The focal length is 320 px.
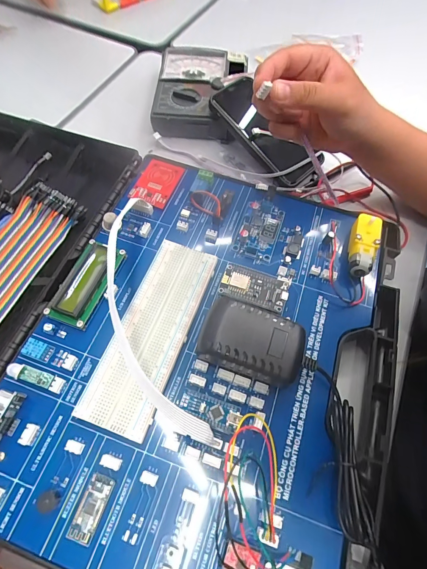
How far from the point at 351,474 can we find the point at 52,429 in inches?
8.44

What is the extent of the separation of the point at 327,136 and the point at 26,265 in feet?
1.049

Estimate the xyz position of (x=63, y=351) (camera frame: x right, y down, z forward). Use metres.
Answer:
(-0.122, 0.054, 0.258)

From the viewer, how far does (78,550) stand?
0.665 ft

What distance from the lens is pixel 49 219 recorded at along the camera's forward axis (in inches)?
13.20

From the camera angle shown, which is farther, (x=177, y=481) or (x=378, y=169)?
(x=378, y=169)

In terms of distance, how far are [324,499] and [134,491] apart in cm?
13.3

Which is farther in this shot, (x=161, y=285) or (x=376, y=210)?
(x=376, y=210)

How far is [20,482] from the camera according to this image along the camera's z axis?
0.217m

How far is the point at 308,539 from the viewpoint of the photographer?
211 millimetres

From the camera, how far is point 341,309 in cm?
29.4

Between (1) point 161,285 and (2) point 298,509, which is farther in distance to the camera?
(1) point 161,285

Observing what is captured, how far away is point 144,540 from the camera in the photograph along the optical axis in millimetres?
207

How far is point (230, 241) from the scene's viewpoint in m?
0.314

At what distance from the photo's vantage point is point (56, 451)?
22.7 cm

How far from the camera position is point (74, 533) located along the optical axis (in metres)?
0.205

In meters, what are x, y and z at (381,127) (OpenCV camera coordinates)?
(0.149, -0.139, 0.282)

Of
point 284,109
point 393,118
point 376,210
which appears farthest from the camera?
point 376,210

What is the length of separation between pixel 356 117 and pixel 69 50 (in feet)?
1.757

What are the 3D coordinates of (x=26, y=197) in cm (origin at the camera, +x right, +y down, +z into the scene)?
(-19.4, -9.0, 33.0)

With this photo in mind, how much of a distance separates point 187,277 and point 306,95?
0.571 feet

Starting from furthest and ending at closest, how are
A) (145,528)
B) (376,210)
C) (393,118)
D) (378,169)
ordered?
1. (376,210)
2. (378,169)
3. (393,118)
4. (145,528)

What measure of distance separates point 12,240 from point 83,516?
25.7 centimetres
